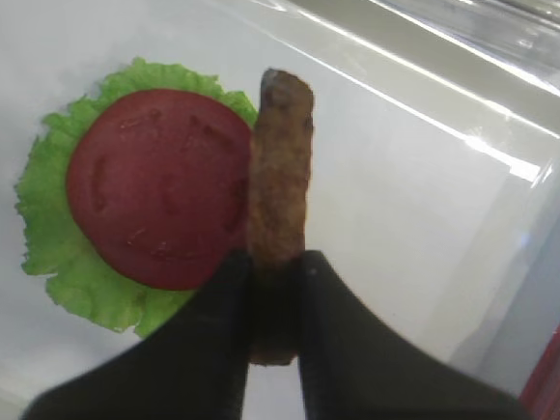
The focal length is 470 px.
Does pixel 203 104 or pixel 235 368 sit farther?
pixel 203 104

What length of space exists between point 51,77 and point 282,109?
5.99 inches

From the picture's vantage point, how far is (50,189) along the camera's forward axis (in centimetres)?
20.4

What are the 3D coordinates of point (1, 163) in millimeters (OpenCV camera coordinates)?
(-131, -22, 222)

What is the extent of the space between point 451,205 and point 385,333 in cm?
17.0

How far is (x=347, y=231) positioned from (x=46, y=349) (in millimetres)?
157

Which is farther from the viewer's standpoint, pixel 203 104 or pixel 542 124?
pixel 542 124

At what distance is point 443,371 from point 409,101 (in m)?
0.181

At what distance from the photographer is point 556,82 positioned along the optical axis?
0.741ft

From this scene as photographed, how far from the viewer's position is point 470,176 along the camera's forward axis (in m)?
0.233

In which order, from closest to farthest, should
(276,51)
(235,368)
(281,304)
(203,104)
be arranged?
(235,368) → (281,304) → (203,104) → (276,51)

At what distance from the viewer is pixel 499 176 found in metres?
0.233

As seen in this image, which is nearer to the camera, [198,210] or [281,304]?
[281,304]

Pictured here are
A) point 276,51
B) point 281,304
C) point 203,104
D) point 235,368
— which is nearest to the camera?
point 235,368

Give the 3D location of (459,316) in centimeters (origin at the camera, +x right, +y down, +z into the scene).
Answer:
(9.0, 5.3, 24.2)

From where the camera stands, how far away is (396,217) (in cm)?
23.4

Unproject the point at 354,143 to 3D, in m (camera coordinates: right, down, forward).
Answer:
(0.036, -0.032, 0.228)

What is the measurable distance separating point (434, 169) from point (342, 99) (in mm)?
57

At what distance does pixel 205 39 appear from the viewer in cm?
21.9

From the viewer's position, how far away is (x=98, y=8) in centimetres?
21.5

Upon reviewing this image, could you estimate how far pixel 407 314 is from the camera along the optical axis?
24.0 centimetres

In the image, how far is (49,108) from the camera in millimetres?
220

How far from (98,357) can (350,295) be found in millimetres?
182
